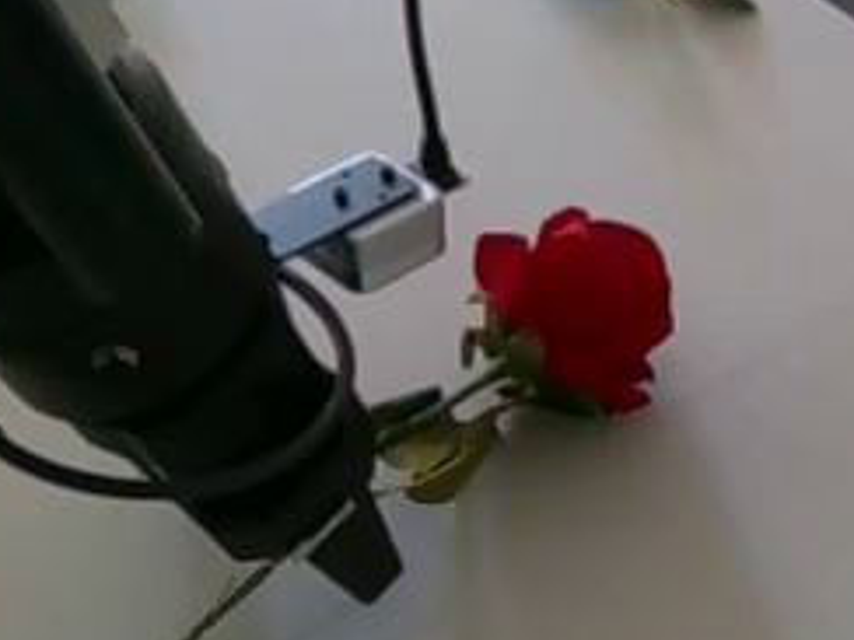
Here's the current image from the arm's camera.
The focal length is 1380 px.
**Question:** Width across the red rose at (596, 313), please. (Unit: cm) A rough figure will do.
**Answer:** 8 cm.

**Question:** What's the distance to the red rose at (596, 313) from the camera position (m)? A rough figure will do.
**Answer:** 0.50 m.

